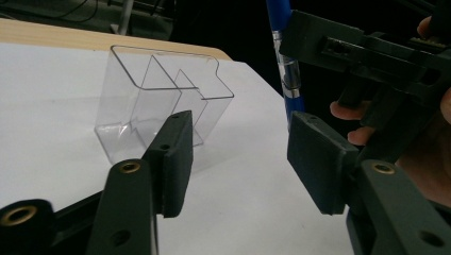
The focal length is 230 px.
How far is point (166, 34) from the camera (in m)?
2.07
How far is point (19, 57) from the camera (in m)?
0.28
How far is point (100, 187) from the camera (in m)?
0.21
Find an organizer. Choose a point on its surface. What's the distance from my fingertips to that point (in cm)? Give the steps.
Where the fingertips would meet: at (246, 131), depth ≈ 11.2 cm
Organizer: at (160, 82), depth ≈ 22.9 cm
Forward = object depth - fingertip depth = 22.9 - 11.2 = 11.7 cm
Right of the fingertips ≈ -7.5 cm
Down from the fingertips ≈ -4.7 cm
Straight-line distance = sqrt(forward^2 + right^2 + down^2) = sqrt(11.7^2 + (-7.5)^2 + (-4.7)^2) = 14.7 cm
